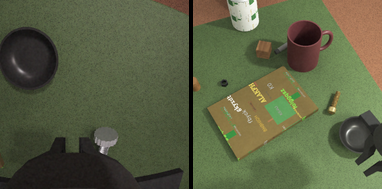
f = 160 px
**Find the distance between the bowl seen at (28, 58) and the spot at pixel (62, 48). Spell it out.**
five centimetres

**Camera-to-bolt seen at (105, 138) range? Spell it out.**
twenty-four centimetres

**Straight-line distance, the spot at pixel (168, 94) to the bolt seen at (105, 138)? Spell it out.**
thirteen centimetres

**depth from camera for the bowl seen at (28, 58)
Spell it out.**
twenty-one centimetres

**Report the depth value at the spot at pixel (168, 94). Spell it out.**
twenty-six centimetres

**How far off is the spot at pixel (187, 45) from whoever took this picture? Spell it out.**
twenty-two centimetres

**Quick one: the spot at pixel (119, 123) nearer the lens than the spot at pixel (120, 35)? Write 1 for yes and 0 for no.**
0

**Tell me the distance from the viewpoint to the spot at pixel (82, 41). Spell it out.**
twenty-one centimetres

